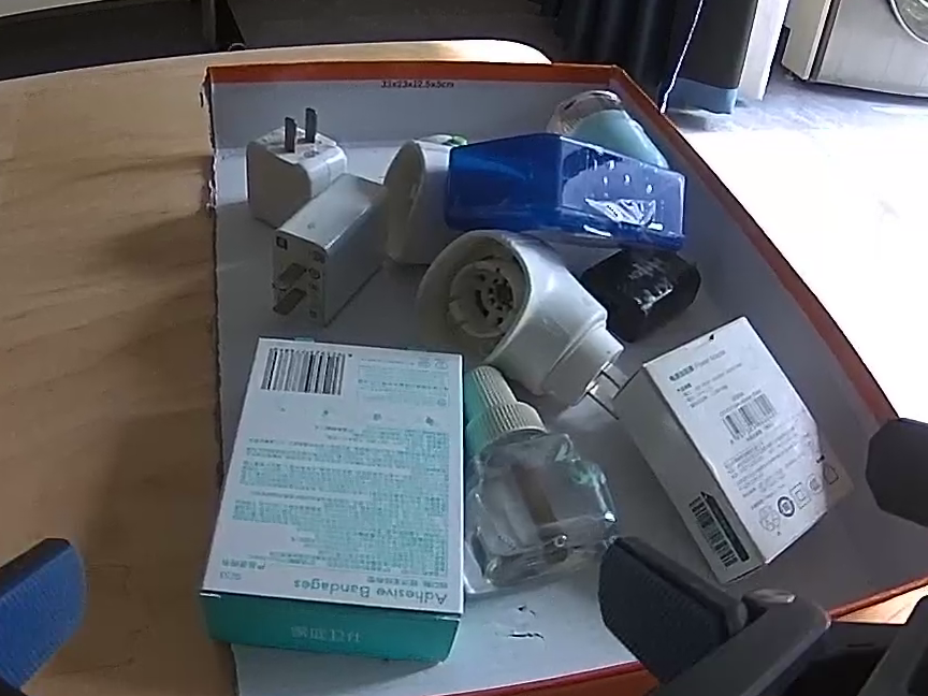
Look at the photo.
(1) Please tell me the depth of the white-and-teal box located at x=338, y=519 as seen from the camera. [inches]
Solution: The depth is 8.7 in.
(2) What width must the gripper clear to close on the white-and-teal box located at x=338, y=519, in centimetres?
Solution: 6.9 cm, roughly.
